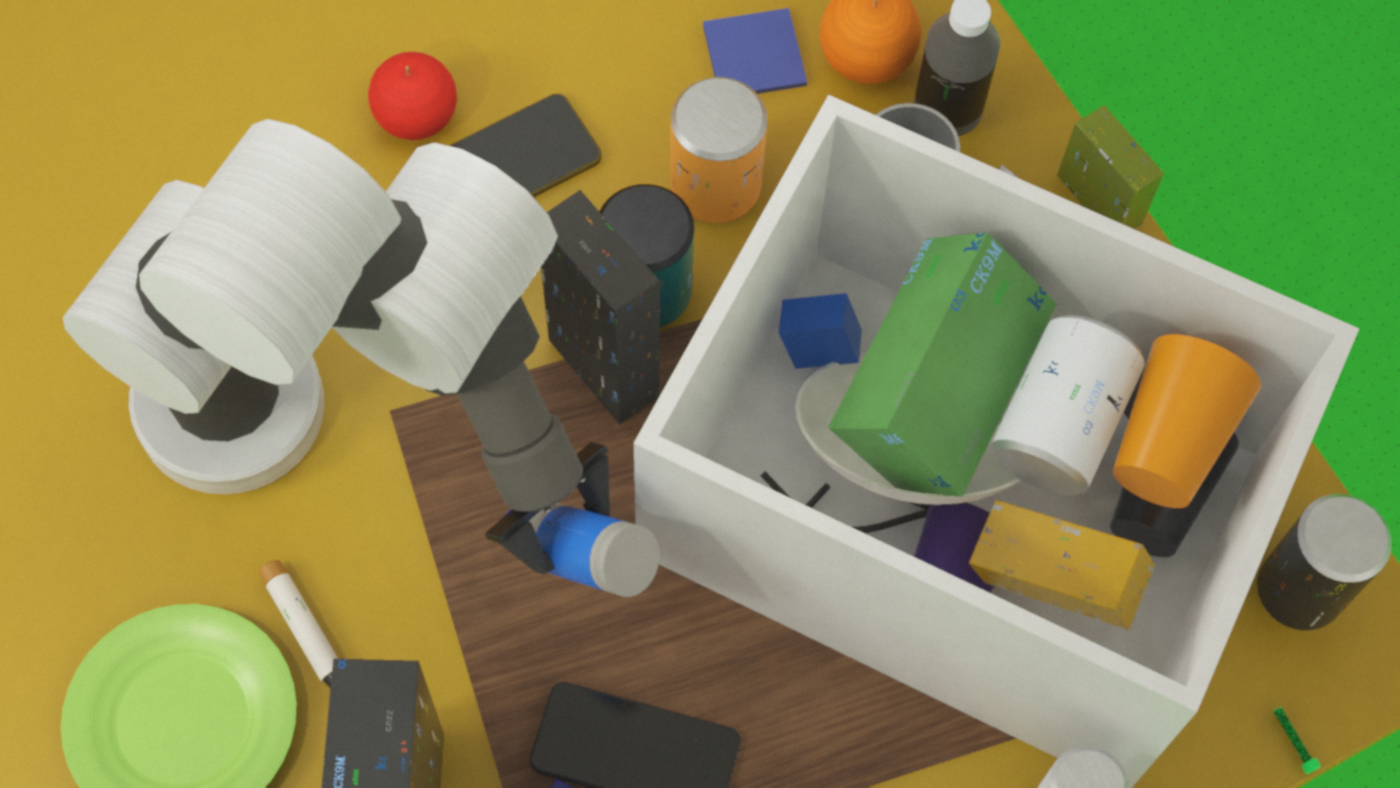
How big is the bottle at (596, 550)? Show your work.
Real span ≈ 8.9 cm
Endpoints: (536, 533), (656, 568)
Span in pixels = √((656 − 536)² + (568 − 533)²) = 125 px
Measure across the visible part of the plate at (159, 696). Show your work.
Real span ≈ 16.4 cm
Endpoints: (66, 696), (294, 696)
Span in pixels = 294 − 66 = 228 px
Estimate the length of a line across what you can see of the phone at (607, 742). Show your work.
Real span ≈ 14.2 cm
Endpoints: (540, 724), (730, 777)
Span in pixels = √((730 − 540)² + (777 − 724)²) = 197 px
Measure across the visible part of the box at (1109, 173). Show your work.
Real span ≈ 8.8 cm
Endpoints: (1072, 131), (1145, 214)
Span in pixels = √((1145 − 1072)² + (214 − 131)²) = 111 px
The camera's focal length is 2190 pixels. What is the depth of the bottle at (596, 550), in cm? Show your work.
Distance = focal length × real span ÷ span in pixels = 2190 × 8.9 ÷ 125 = 155.9 cm
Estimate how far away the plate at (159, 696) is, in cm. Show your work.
Distance = focal length × real span ÷ span in pixels = 2190 × 16.4 ÷ 228 = 157.5 cm
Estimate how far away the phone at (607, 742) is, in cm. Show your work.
Distance = focal length × real span ÷ span in pixels = 2190 × 14.2 ÷ 197 = 157.9 cm
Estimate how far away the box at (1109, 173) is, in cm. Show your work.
Distance = focal length × real span ÷ span in pixels = 2190 × 8.8 ÷ 111 = 173.6 cm
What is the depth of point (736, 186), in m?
1.708
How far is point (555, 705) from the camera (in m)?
1.592
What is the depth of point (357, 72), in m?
1.812
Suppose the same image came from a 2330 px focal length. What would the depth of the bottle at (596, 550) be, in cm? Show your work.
Distance = focal length × real span ÷ span in pixels = 2330 × 8.9 ÷ 125 = 165.9 cm
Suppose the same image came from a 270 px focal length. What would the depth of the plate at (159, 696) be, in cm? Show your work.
Distance = focal length × real span ÷ span in pixels = 270 × 16.4 ÷ 228 = 19.4 cm
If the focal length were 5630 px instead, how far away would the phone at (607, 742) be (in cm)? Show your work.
Distance = focal length × real span ÷ span in pixels = 5630 × 14.2 ÷ 197 = 405.8 cm
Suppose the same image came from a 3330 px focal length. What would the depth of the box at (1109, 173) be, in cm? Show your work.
Distance = focal length × real span ÷ span in pixels = 3330 × 8.8 ÷ 111 = 264.0 cm
